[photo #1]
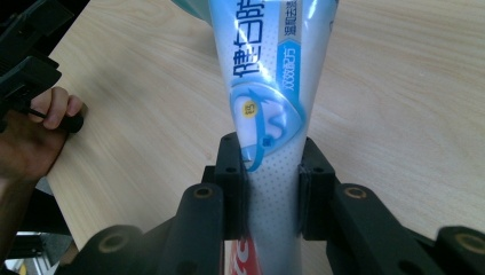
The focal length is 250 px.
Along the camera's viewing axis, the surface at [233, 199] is 7.6 centimetres out.
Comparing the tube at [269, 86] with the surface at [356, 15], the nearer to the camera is the tube at [269, 86].
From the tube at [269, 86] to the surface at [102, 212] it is 23.2 centimetres.
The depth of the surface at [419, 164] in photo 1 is 14.3 centimetres.
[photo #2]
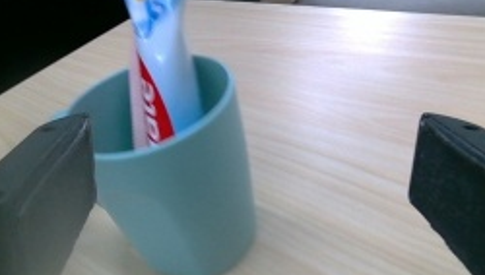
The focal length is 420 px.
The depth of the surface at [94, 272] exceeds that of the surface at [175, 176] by 7.5 centimetres.
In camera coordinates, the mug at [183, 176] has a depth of 18.0 centimetres.
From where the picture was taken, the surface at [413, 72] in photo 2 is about 34.7 centimetres away.
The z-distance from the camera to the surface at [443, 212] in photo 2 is 8.9 centimetres.
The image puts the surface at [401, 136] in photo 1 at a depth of 15.2 centimetres.
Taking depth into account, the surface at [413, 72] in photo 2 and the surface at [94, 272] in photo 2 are 28.1 centimetres apart.
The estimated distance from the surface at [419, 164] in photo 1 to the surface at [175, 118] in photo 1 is 19.6 centimetres.
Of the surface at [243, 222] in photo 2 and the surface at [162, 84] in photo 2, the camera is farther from the surface at [243, 222] in photo 2.
